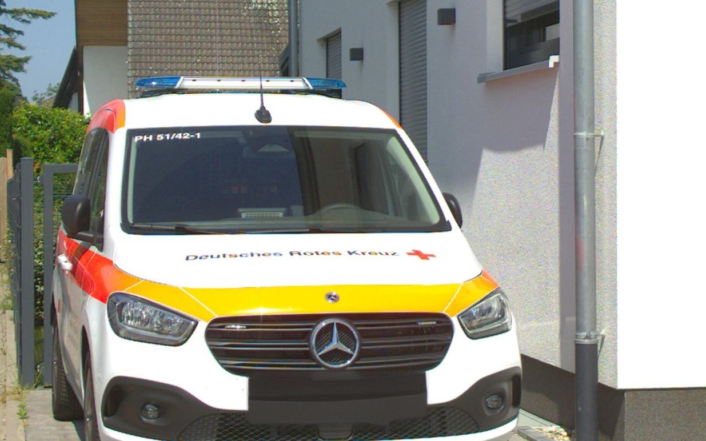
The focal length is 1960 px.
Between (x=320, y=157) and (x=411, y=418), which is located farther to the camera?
(x=320, y=157)

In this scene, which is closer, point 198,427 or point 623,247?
point 198,427

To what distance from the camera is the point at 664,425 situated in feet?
30.3

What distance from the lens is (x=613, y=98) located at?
9449 mm

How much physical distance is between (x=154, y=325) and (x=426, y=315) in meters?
1.14

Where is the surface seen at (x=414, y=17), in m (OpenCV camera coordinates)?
(0.49, -1.60, 15.47)

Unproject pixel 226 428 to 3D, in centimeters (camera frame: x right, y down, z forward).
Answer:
(-49, 79, 751)

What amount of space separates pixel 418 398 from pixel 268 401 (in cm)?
76

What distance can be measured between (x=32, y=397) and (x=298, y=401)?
15.7 ft

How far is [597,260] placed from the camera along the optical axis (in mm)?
9377

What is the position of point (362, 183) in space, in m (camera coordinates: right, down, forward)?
(0.05, -0.20, 10.75)

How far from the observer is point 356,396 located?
7.64 meters

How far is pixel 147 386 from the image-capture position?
760cm

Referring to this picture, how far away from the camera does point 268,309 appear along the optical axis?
301 inches

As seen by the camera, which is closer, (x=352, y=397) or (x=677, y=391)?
(x=352, y=397)

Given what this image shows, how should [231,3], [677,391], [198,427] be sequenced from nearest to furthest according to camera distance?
1. [198,427]
2. [677,391]
3. [231,3]

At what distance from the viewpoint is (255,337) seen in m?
7.60

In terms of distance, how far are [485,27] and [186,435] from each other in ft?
17.9

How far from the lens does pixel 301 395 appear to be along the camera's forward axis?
7677 millimetres

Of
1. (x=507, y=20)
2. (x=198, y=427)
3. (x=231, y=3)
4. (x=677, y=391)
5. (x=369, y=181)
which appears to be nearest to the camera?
(x=198, y=427)

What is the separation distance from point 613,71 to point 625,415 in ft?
5.40

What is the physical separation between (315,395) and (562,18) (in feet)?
13.0

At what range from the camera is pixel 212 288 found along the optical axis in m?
7.77
